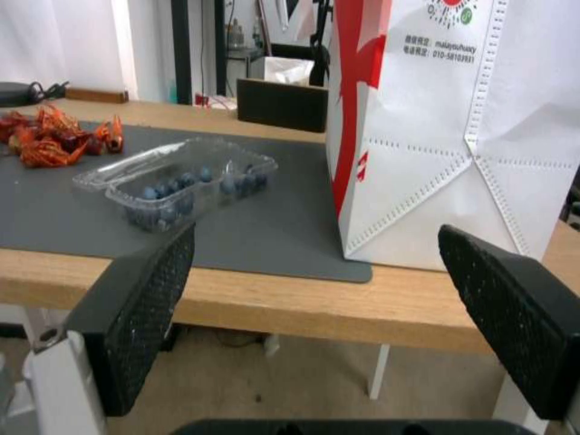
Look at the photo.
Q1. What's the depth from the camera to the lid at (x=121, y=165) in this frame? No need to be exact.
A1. That's 38 cm.

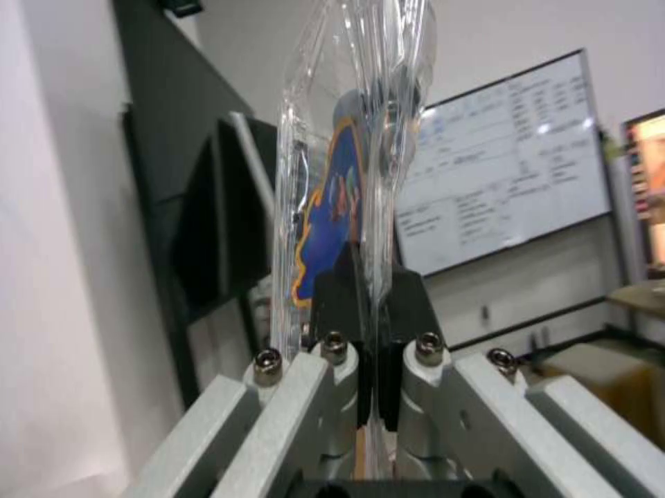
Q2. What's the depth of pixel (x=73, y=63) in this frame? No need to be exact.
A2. That's 75 cm.

